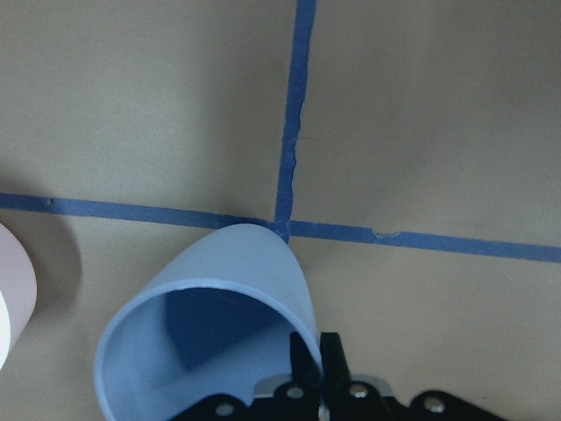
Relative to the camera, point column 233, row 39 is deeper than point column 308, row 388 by 9.8 cm.
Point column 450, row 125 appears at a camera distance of 22.3 cm.
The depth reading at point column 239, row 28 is 21.1 cm.
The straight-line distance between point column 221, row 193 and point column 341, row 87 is 9.0 cm.
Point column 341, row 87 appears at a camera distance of 21.8 cm.
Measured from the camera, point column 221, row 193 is 23.7 cm away.
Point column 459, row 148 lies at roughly 22.6 cm from the camera.
